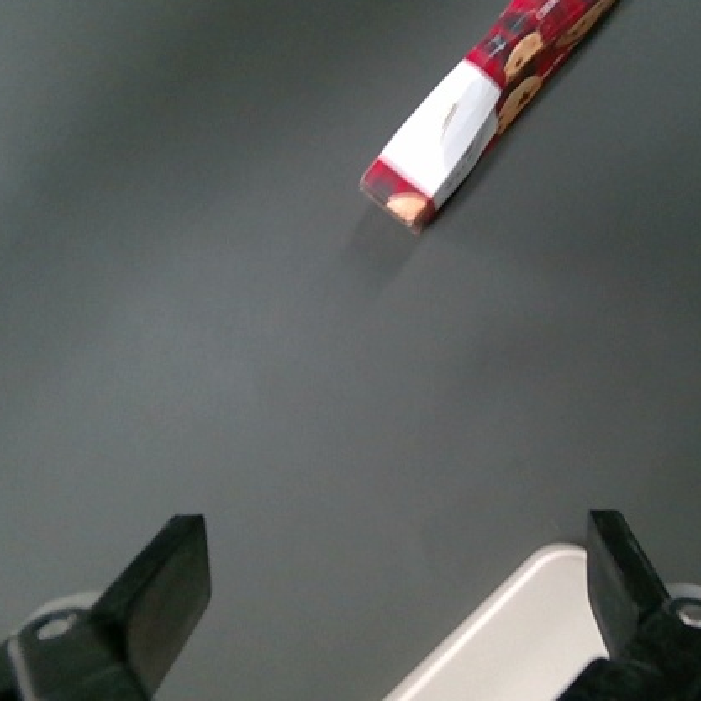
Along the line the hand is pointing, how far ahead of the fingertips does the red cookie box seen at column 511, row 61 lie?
259 millimetres
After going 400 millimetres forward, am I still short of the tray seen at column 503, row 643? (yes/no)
no
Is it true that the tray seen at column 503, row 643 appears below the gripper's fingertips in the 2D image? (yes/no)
yes
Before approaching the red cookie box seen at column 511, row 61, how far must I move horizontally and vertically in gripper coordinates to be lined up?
57 millimetres right / 160 millimetres up
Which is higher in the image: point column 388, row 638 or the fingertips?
the fingertips
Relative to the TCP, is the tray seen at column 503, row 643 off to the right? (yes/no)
yes
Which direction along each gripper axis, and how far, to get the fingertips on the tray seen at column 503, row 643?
64 millimetres right / 271 millimetres down / 313 millimetres forward
